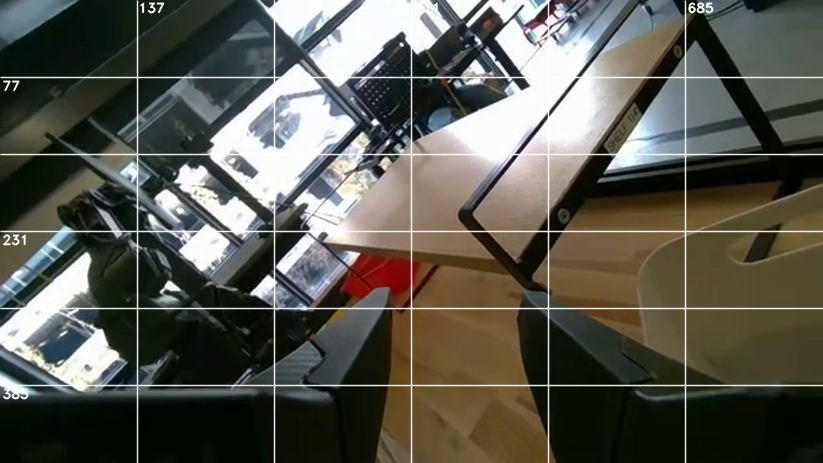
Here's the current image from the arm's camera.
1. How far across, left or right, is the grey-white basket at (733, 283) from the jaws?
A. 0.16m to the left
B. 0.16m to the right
B
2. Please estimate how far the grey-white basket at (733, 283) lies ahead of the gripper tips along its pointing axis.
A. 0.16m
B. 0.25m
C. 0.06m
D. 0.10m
D
